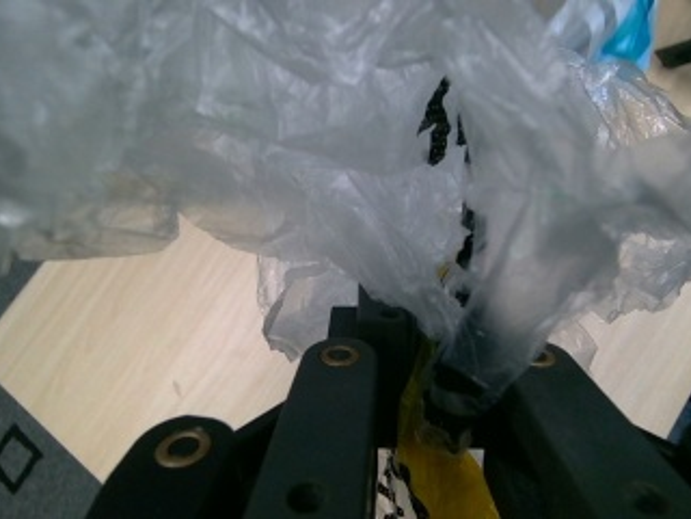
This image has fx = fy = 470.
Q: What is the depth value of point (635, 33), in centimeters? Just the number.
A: 39
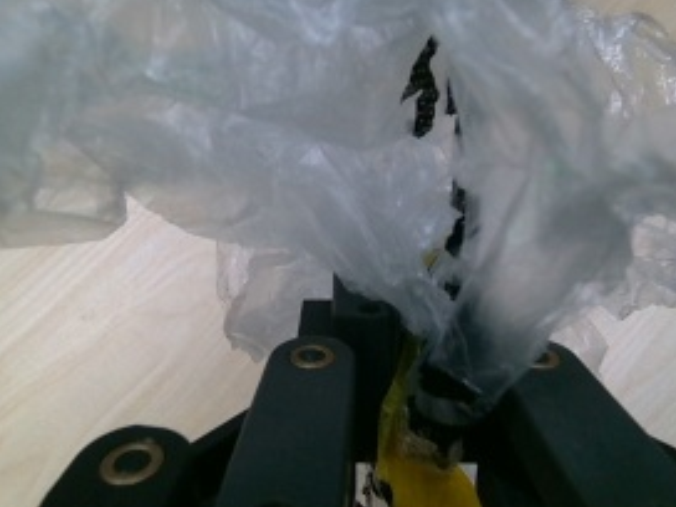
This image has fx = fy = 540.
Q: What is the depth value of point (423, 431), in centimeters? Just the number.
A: 8
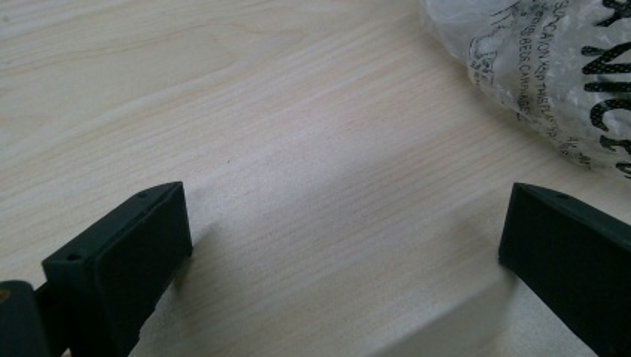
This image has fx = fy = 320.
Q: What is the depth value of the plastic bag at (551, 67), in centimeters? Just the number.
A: 9
